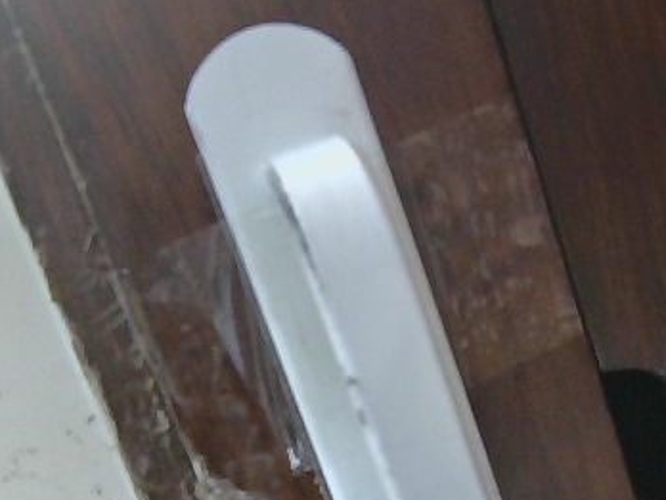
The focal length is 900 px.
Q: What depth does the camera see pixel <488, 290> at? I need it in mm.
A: Pixel <488, 290> lies at roughly 173 millimeters from the camera.
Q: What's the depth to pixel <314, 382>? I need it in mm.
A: The camera is separated from pixel <314, 382> by 155 millimeters.
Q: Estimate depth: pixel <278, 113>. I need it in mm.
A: Along the camera's viewing axis, pixel <278, 113> is 154 millimeters out.
